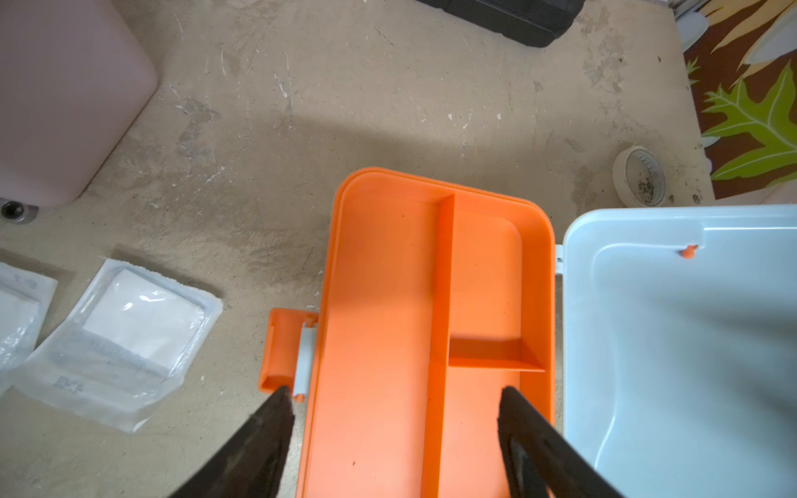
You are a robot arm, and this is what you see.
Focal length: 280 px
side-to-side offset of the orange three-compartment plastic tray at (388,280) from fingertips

It's 0.006 metres left.

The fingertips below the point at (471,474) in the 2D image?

No.

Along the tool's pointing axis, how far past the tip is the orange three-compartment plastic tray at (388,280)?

Still 0.093 metres.

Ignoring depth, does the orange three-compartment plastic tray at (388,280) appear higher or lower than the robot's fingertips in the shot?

The orange three-compartment plastic tray at (388,280) is higher in the shot.

